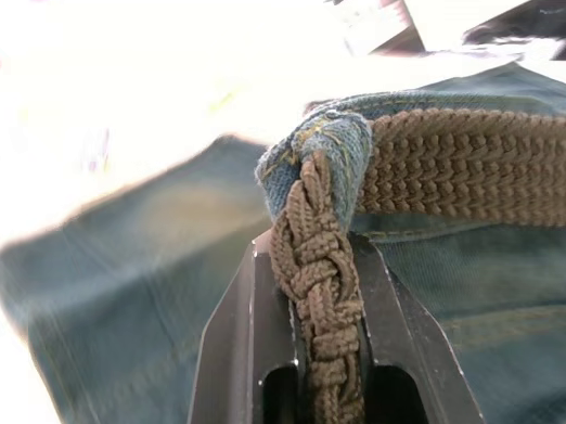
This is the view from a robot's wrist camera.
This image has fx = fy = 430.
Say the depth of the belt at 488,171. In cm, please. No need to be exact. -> 11
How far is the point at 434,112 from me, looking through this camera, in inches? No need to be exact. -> 4
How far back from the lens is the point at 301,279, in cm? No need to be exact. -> 6
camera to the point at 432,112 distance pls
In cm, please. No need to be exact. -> 11
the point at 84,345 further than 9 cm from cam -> yep
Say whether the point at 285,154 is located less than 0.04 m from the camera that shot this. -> nope
